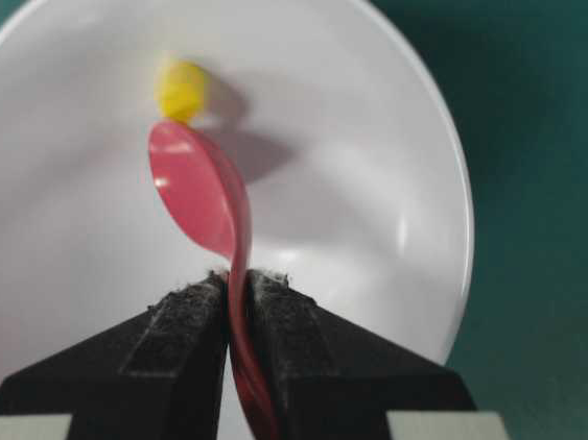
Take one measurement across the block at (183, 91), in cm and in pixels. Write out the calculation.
Physical size ~ 1.8 cm
Edge pixels: (158, 84), (210, 99)
Apparent size = sqrt((210 - 158)**2 + (99 - 84)**2) = 54 px
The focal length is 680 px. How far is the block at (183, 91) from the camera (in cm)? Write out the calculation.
Depth = focal length * physical size / apparent size = 680 * 1.8 / 54 = 22.7 cm
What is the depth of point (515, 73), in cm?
22.3
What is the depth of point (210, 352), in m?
0.119
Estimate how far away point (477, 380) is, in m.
0.234
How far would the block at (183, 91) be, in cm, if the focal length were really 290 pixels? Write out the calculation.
Depth = focal length * physical size / apparent size = 290 * 1.8 / 54 = 9.7 cm
